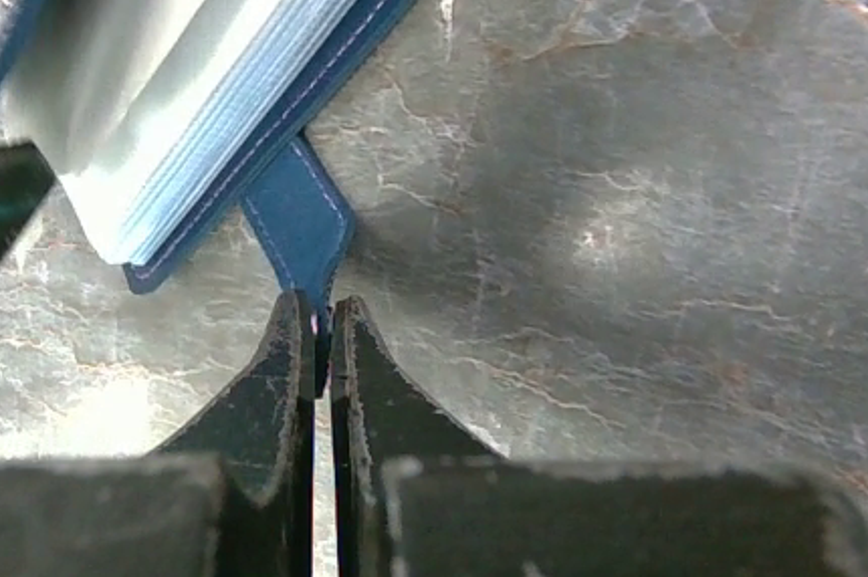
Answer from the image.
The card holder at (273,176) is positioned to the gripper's left.
